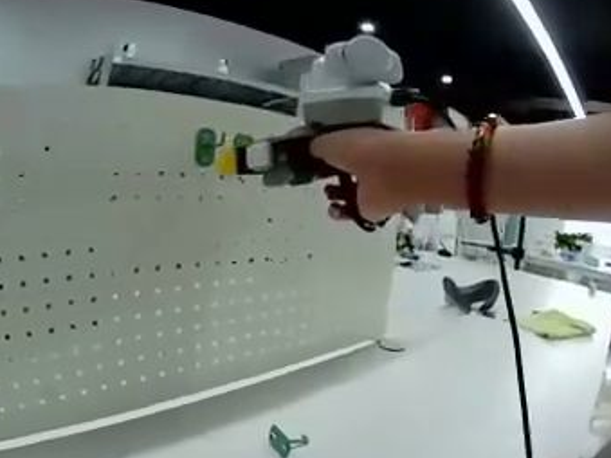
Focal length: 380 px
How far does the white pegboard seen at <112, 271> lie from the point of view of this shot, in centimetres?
36.9 cm
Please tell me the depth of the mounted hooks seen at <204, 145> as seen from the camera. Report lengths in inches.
16.8 in
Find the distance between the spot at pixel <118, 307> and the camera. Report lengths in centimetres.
37.5 cm
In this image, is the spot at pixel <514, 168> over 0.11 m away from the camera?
yes
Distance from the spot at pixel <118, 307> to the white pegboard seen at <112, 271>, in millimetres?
40 mm
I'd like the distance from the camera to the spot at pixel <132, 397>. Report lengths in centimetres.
38.7 cm
